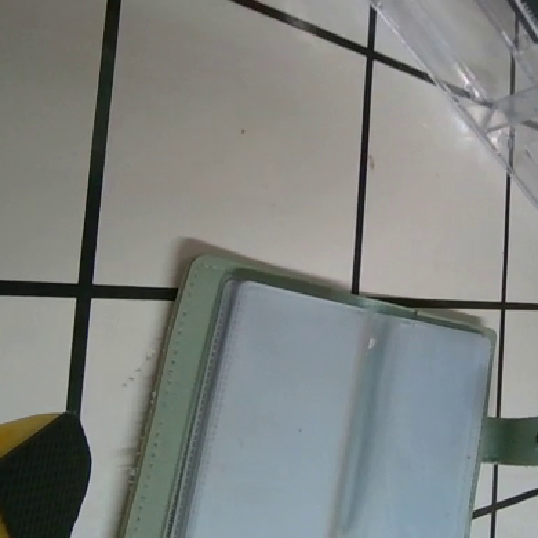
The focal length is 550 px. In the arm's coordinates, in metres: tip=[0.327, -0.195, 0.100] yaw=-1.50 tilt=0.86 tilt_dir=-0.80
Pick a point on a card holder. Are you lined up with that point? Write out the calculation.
Card holder: pixel (319, 447)
Spot straight below the gripper: (148, 368)
Error right in the image ≈ 0.059 m
Error up in the image ≈ -0.034 m
Image right, in the arm's axes = (cos(yaw), sin(yaw)) = (cos(-1.50), sin(-1.50)) = (0.071, -0.997)
Image up, in the arm's axes = (-sin(yaw), cos(yaw)) = (0.997, 0.071)
Move = error right · image right + error up · image up = 0.059 · (0.071, -0.997) + (-0.034) · (0.997, 0.071) = (-0.030, -0.061) m
Target = tip + move = (0.327, -0.195) + (-0.030, -0.061) = (0.297, -0.256) m
Length of the move = √((-0.030)² + (-0.061)²) = 0.068 m
Lined up (within 0.02 m)? 0.068 ≥ 0.02, so no
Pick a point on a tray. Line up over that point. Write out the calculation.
Tray: pixel (455, 39)
Spot straight below the gripper: (148, 368)
Error right in the image ≈ 0.139 m
Error up in the image ≈ 0.137 m
Image right, in the arm's axes = (cos(yaw), sin(yaw)) = (cos(-1.50), sin(-1.50)) = (0.071, -0.997)
Image up, in the arm's axes = (-sin(yaw), cos(yaw)) = (0.997, 0.071)
Move = error right · image right + error up · image up = 0.139 · (0.071, -0.997) + 0.137 · (0.997, 0.071) = (0.146, -0.129) m
Target = tip + move = (0.327, -0.195) + (0.146, -0.129) = (0.473, -0.324) m
Length of the move = √(0.146² + (-0.129)²) = 0.195 m
Lined up before moving (within 0.02 m)? 0.195 ≥ 0.02, so no
